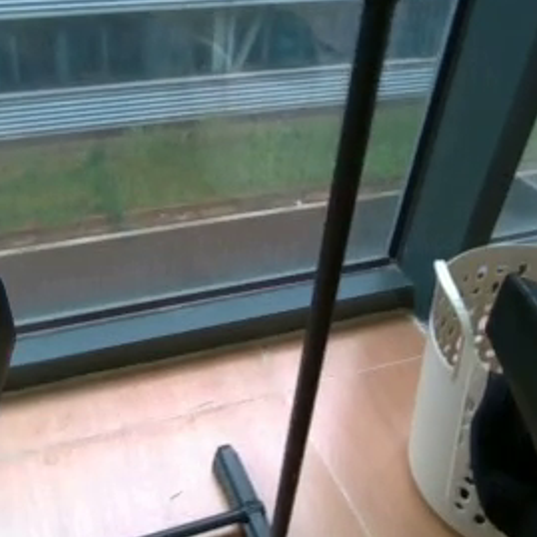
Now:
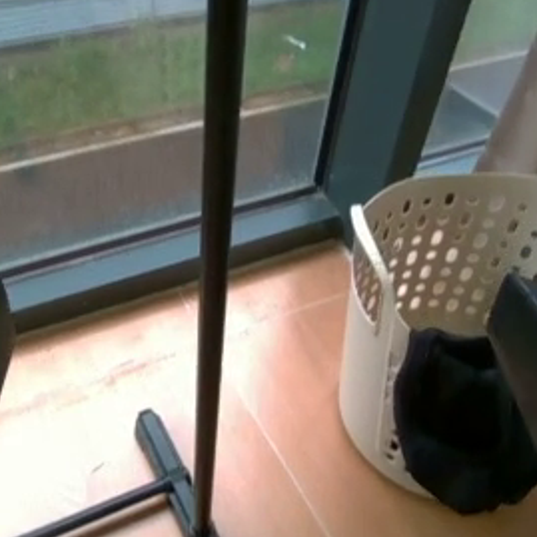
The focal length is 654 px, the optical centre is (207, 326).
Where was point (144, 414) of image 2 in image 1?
[223, 449]
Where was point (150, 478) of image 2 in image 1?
[226, 507]
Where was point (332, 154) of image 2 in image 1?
[407, 229]
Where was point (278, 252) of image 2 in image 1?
[350, 316]
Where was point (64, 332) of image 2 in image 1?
[146, 369]
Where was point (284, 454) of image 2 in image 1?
[354, 501]
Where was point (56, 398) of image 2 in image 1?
[138, 428]
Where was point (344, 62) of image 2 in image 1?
[425, 142]
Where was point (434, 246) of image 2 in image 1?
hidden
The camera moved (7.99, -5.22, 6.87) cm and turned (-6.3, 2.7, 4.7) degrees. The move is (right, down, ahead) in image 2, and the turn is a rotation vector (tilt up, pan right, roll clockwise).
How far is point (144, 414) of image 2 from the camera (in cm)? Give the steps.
Match in image 1: (223, 449)
Lens distortion: small
Corrected for the turn = (223, 449) rotated by (6.3, -2.7, -4.7) degrees = (199, 375)
Disparity in x = 199 − 144 = 55 px
Pixels from centre = 199 − 207 = -8 px
Depth = (focal length × move right − pixels from centre × move ahead) / disparity = (654 × 7.99 − (-8) × 6.87) / 55 = (5225.46 − (-54.96)) / 55 = 5280.42 / 55 = 96.0 cm
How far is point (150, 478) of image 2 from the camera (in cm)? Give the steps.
Match in image 1: (226, 507)
Lens distortion: small
Corrected for the turn = (226, 507) rotated by (6.3, -2.7, -4.7) degrees = (207, 431)
Disparity in x = 207 − 150 = 57 px
Pixels from centre = 207 − 207 = 0 px
Depth = (focal length × move right − pixels from centre × move ahead) / disparity = (654 × 7.99 − 0 × 6.87) / 57 = (5225.46 − 0) / 57 = 5225.46 / 57 = 91.7 cm
